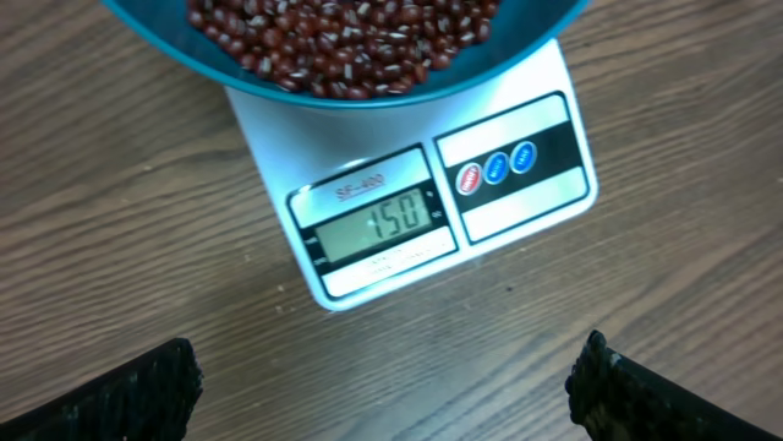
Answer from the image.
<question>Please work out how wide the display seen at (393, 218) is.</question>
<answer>Close to 1.8 cm.</answer>
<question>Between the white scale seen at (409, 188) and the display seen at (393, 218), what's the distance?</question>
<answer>1.6 cm</answer>
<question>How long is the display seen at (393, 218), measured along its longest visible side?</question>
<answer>Best guess, 5.2 cm.</answer>
